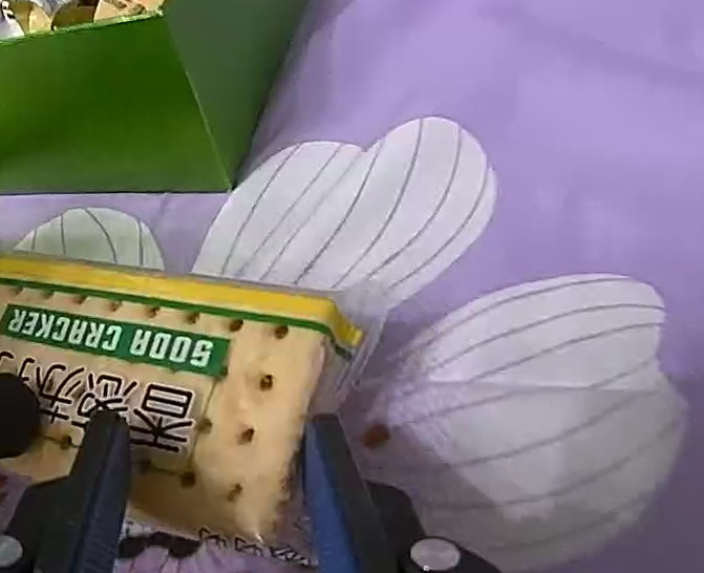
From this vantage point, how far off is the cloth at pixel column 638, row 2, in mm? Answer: 245 millimetres
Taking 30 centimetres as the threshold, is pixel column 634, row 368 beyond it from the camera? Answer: No
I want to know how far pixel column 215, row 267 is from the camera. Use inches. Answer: 7.4 inches
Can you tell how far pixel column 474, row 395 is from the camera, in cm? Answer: 15.1 centimetres
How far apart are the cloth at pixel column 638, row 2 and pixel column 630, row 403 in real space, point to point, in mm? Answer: 191 millimetres
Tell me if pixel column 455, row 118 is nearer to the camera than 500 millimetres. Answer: Yes
